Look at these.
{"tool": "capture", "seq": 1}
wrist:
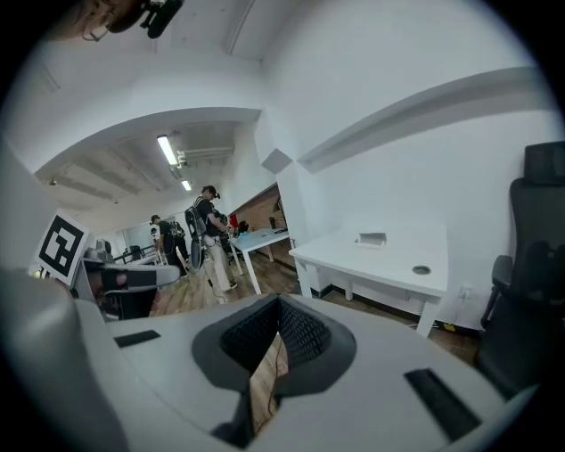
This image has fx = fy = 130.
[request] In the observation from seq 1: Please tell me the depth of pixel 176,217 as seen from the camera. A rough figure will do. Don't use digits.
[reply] four hundred sixty-nine centimetres
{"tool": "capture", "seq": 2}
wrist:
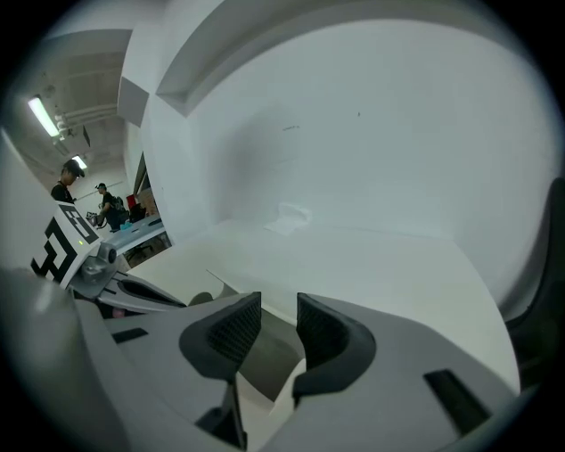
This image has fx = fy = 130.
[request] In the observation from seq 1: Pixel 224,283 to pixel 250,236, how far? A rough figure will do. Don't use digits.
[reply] eighty-five centimetres
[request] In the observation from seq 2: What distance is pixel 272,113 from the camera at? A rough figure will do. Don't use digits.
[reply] thirty-two centimetres
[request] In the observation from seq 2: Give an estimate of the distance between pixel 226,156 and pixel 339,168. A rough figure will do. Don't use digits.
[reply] forty-two centimetres
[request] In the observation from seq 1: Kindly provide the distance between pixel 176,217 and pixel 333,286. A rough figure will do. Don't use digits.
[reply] six hundred four centimetres
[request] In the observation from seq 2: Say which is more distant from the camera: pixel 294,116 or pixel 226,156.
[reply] pixel 226,156
